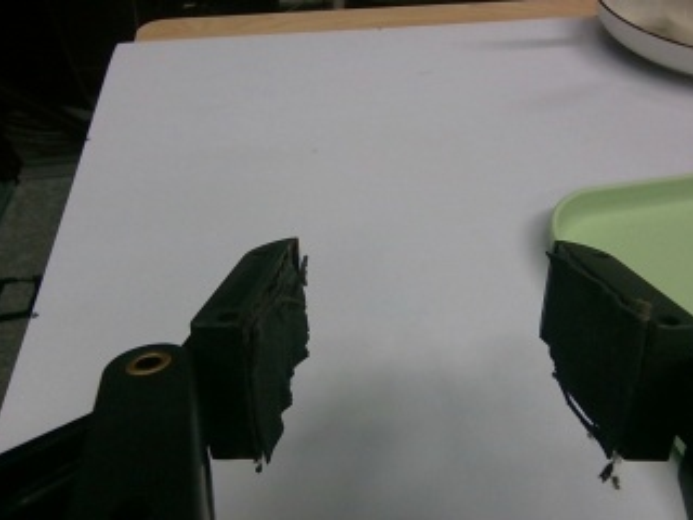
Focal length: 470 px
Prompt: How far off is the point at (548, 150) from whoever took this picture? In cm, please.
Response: 26.5 centimetres.

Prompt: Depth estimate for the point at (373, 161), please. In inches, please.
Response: 10.3 inches.

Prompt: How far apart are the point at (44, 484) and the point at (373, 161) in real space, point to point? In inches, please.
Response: 8.7 inches.

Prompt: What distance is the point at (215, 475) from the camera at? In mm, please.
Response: 150 millimetres.

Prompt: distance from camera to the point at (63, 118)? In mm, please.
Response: 1198 millimetres.

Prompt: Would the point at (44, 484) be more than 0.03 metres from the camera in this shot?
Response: Yes.

